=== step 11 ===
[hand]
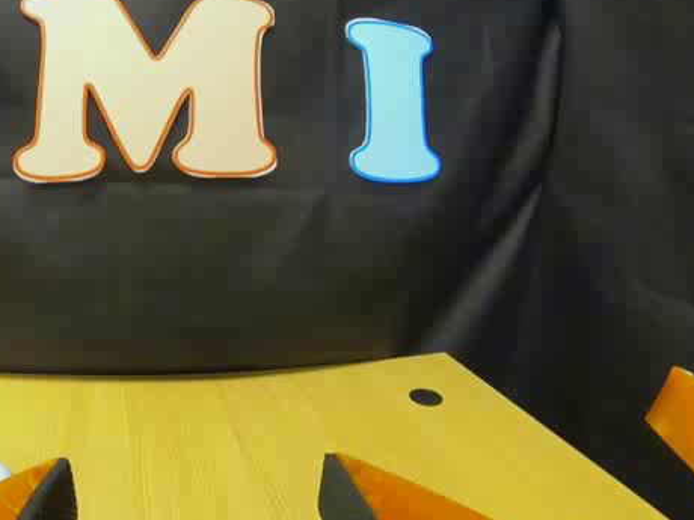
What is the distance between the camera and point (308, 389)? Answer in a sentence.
Looking through the camera, point (308, 389) is about 66 centimeters away.
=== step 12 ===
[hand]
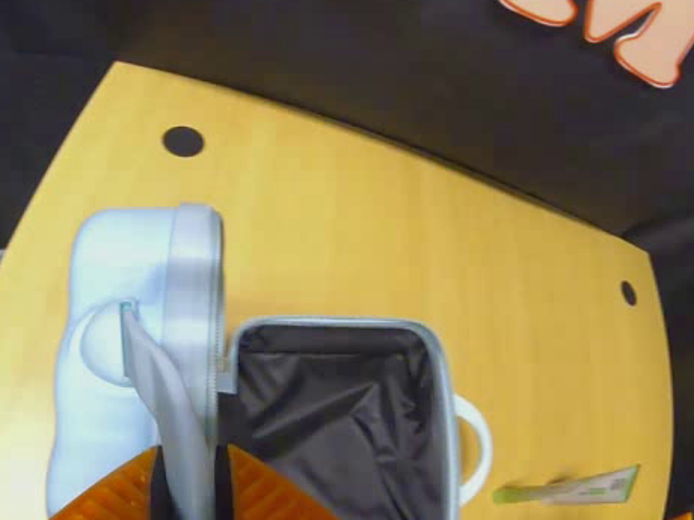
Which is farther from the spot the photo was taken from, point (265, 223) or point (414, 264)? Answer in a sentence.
Between point (265, 223) and point (414, 264), the one lying at greater depth is point (414, 264).
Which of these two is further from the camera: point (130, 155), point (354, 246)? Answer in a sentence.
Depth comparison of point (130, 155) and point (354, 246): the farther is point (354, 246).
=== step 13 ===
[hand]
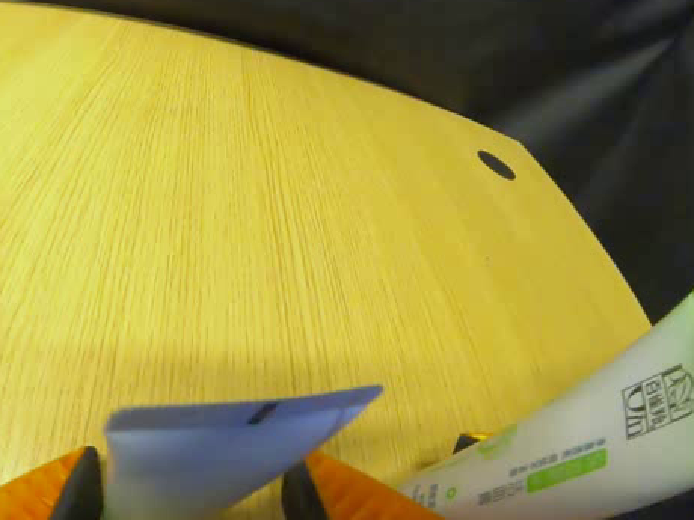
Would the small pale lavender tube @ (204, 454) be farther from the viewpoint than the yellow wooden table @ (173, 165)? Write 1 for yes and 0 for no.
0
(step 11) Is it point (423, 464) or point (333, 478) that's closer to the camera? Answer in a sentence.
Of point (423, 464) and point (333, 478), the camera is closer to point (333, 478).
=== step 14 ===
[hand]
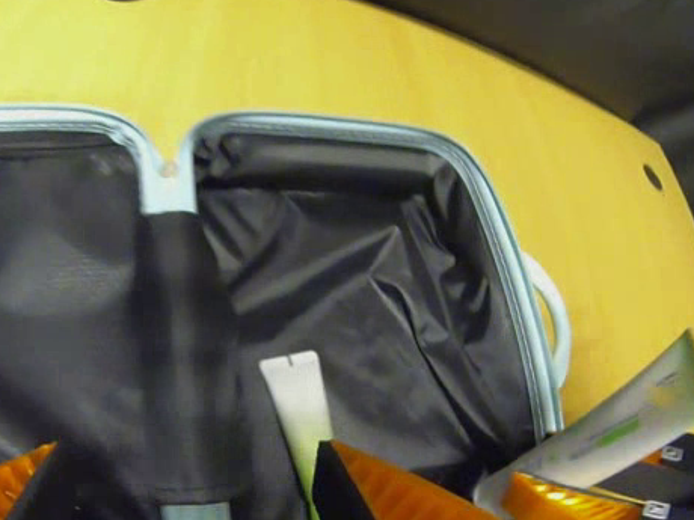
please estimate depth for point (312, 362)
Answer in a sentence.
Point (312, 362) appears at a camera distance of 29 centimeters.
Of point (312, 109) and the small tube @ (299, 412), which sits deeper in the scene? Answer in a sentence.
Between the small tube @ (299, 412) and point (312, 109), the one that lies farther from the camera is point (312, 109).
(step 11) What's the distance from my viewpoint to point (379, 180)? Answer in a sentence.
Seen from the camera, point (379, 180) lies at a depth of 71 centimeters.
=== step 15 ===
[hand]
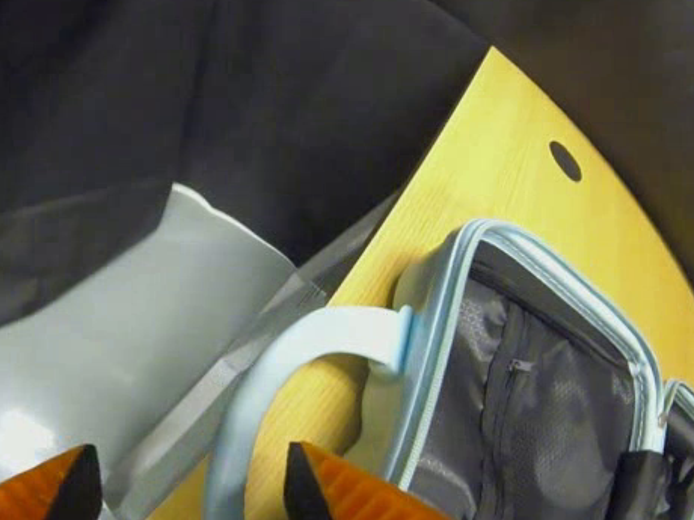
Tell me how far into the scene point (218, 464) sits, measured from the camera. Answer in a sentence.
The distance from the camera to point (218, 464) is 14 centimeters.
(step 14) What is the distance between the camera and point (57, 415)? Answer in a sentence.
The distance from the camera to point (57, 415) is 19 centimeters.
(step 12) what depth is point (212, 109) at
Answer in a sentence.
Relative to the camera, point (212, 109) sits at a depth of 31 centimeters.
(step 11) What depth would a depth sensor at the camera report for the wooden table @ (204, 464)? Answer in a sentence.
In camera coordinates, the wooden table @ (204, 464) has a depth of 45 centimeters.
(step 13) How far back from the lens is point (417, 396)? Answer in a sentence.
Seen from the camera, point (417, 396) lies at a depth of 24 centimeters.
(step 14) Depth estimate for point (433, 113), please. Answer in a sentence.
Seen from the camera, point (433, 113) lies at a depth of 51 centimeters.
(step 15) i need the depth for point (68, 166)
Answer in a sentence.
Looking through the camera, point (68, 166) is about 58 centimeters away.
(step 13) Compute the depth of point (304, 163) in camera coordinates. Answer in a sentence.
The camera sees point (304, 163) at a depth of 35 centimeters.
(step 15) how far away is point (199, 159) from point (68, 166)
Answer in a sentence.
Measured in 3D, the distance from point (68, 166) to point (199, 159) is 34 centimeters.
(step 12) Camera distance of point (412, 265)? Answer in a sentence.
The depth of point (412, 265) is 33 centimeters.
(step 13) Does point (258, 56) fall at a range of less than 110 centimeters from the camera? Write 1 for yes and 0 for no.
1
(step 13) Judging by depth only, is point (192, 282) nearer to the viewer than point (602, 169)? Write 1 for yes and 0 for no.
1
